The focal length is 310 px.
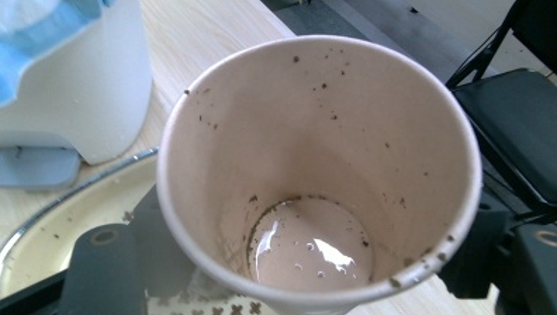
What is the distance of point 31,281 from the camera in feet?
0.521

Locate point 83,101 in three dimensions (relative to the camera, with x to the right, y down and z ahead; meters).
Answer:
(-0.155, -0.044, 0.240)

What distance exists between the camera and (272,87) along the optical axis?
0.313 ft

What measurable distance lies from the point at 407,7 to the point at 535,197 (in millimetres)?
1472

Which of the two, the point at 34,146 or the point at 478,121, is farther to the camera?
the point at 478,121

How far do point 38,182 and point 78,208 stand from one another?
133 mm

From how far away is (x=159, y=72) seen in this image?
1.308 ft

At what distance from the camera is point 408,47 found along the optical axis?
162.2 cm

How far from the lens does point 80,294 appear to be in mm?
51

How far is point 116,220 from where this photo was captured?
0.193 m

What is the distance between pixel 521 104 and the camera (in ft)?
2.807

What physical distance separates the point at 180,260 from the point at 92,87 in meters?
0.218

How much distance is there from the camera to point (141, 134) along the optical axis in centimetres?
34.6

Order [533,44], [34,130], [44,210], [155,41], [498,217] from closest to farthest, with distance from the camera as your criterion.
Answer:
[498,217], [44,210], [34,130], [155,41], [533,44]

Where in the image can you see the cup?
(317,161)

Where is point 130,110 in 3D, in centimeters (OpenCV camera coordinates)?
(-14.8, -4.7, 30.2)

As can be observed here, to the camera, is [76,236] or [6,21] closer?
[6,21]

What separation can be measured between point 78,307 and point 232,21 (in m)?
0.493
